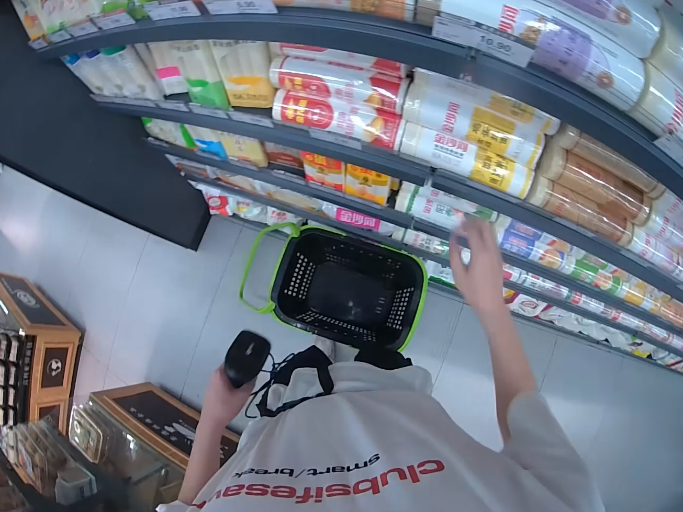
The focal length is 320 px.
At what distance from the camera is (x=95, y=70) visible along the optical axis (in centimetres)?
55.4

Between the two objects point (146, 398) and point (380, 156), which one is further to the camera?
point (146, 398)

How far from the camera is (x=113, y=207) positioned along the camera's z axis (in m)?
1.043

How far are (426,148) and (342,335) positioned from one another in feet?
2.637

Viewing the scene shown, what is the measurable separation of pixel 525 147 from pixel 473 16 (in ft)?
0.918

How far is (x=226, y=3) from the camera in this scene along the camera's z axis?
275 mm

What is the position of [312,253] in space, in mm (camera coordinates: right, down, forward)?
(-127, -12, 1404)

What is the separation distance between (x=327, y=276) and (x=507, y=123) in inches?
45.57

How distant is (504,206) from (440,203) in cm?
23.0

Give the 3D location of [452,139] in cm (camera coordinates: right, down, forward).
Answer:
(18.7, -19.1, 48.4)

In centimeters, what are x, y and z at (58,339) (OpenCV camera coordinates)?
(-177.4, 55.9, 137.8)

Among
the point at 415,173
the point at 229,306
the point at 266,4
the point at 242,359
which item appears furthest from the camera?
the point at 229,306

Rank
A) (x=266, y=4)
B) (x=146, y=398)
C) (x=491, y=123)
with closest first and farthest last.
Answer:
(x=266, y=4)
(x=491, y=123)
(x=146, y=398)

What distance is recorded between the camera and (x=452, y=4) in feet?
0.689

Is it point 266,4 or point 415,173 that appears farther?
point 415,173

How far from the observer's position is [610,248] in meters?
0.488

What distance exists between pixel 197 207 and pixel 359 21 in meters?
1.418

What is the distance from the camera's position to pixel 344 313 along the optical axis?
4.985ft

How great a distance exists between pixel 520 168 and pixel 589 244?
0.841 ft

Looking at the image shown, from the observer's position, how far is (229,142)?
85.1cm

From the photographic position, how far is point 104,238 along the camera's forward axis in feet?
6.030

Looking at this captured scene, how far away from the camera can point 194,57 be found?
482mm

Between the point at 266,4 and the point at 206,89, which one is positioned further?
the point at 206,89
